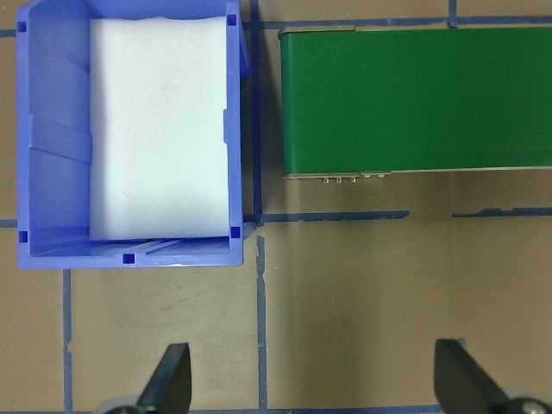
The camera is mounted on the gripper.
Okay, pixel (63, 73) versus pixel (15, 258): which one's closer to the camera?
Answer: Pixel (63, 73).
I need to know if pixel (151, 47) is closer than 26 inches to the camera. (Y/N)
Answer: Y.
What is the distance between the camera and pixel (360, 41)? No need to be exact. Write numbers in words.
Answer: Seventeen inches.
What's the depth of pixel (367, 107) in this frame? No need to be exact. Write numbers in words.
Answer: Seventeen inches.
